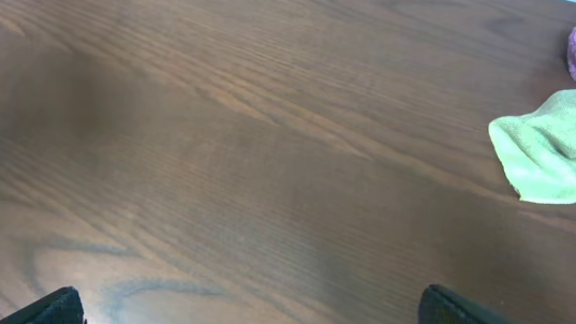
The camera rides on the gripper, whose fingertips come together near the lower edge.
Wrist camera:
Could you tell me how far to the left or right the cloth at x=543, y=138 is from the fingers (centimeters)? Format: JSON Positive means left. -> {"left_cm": -27.8}
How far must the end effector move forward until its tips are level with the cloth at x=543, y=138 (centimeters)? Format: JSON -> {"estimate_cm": 24.4}
